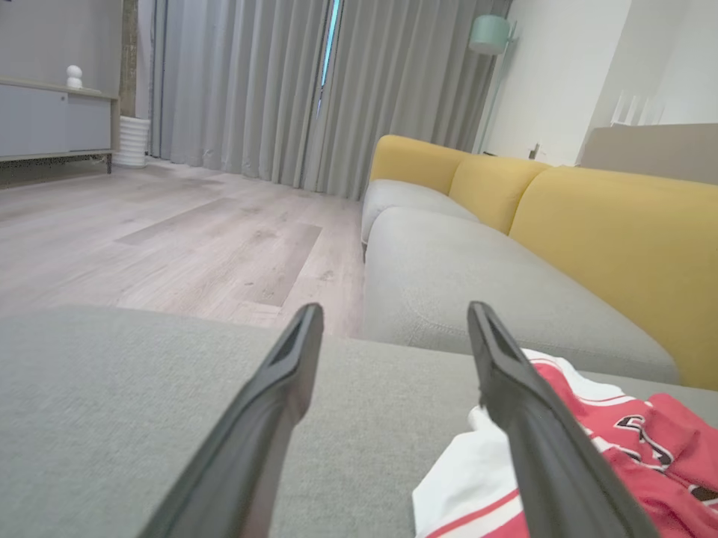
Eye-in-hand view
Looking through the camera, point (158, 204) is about 7ft away.
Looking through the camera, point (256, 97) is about 11ft away.
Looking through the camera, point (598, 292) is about 3ft away.
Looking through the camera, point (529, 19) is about 9ft away.
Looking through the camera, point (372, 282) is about 3ft away.
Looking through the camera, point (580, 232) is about 4ft away.
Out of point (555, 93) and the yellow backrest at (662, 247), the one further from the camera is point (555, 93).
